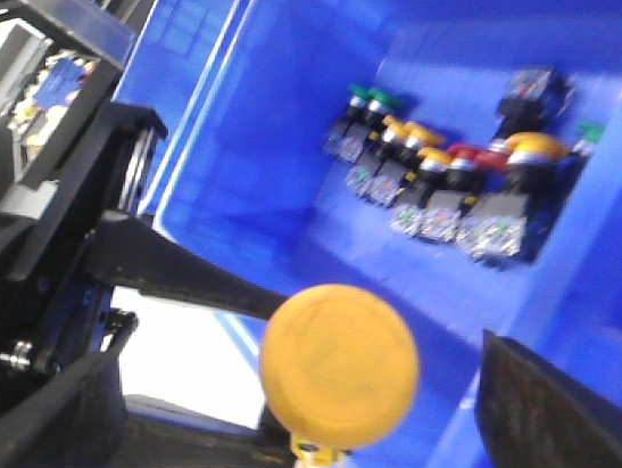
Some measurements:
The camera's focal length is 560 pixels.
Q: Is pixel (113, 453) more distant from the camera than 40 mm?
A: Yes.
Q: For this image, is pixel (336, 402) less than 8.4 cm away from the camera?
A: No.
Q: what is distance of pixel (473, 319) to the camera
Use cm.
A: 41.7 cm.
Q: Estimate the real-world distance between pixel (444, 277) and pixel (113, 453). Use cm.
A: 37.2 cm.
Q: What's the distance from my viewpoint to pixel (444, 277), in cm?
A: 45.1 cm.
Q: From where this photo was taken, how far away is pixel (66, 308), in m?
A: 0.176 m.
